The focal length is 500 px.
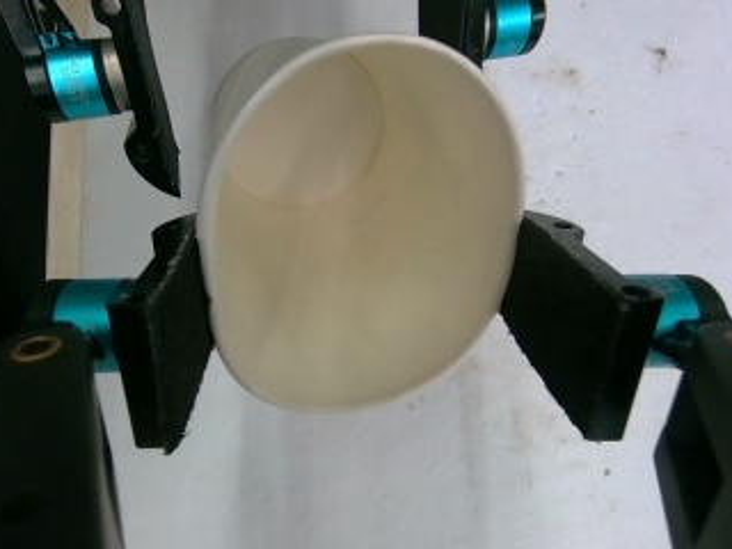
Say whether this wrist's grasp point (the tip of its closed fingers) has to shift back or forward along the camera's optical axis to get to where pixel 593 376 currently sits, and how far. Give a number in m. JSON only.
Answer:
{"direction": "back", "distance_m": 0.031}

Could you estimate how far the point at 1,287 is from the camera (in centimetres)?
27.1

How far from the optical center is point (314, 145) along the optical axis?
14.4cm

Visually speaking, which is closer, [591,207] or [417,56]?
[417,56]

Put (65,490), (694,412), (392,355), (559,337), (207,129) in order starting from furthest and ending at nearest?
(207,129)
(392,355)
(559,337)
(694,412)
(65,490)

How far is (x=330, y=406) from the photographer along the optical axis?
3.92 inches

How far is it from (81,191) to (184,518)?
0.126 meters

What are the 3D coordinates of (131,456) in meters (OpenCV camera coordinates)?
(-0.082, 0.064, 0.167)

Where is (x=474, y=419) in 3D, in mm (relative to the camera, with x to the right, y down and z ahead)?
(41, 56, 196)

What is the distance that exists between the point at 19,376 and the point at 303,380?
0.053 metres

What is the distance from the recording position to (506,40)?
0.116 m

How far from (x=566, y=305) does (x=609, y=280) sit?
10 mm

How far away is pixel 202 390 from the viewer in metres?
0.176

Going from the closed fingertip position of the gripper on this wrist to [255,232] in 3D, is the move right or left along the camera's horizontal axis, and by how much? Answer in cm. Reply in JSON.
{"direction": "left", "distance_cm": 2.9}

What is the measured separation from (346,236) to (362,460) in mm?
90

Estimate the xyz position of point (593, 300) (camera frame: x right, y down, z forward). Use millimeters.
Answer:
(35, 4, 80)

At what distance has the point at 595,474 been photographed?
0.665 feet

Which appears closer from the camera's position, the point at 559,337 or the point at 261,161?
the point at 559,337

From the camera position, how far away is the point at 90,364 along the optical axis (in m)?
0.063

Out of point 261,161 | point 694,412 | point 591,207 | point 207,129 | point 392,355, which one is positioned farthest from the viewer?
point 591,207

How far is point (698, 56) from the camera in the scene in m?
0.254

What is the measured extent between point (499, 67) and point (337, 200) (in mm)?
123

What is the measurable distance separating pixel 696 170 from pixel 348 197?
0.181 meters

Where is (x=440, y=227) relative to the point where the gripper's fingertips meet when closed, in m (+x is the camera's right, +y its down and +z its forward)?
(0.019, -0.018, 0.008)

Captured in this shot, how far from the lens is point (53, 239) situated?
17.4cm

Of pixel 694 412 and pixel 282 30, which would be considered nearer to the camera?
pixel 694 412

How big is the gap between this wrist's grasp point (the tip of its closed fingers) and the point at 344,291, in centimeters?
1.2
